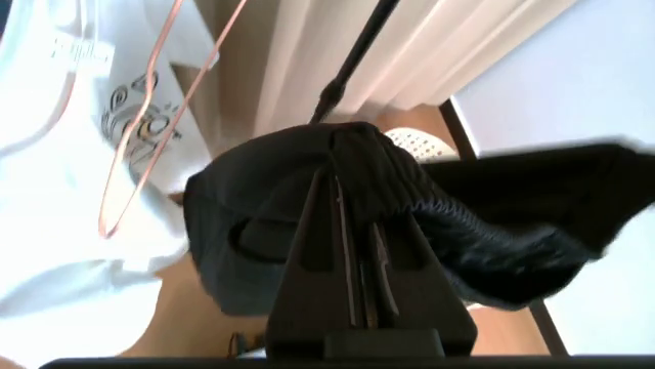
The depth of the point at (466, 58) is 1.222 m.
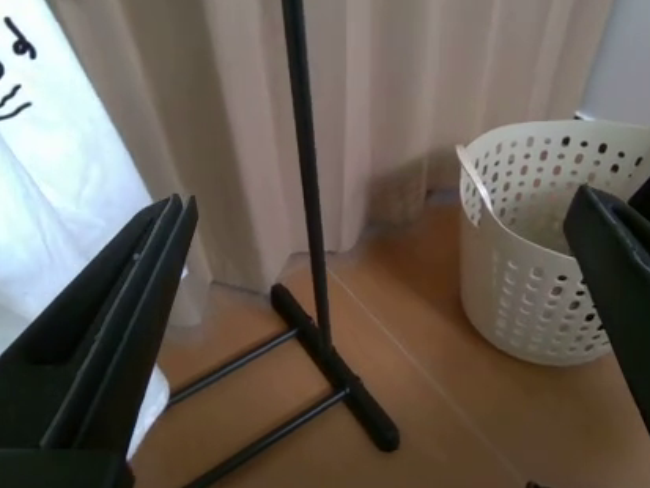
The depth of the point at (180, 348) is 1.060 m.
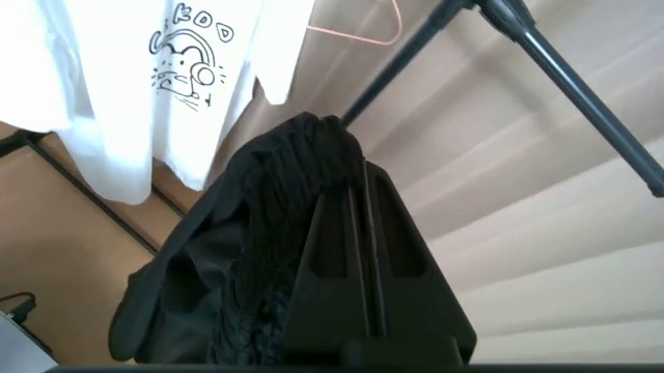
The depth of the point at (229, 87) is 0.690 m.
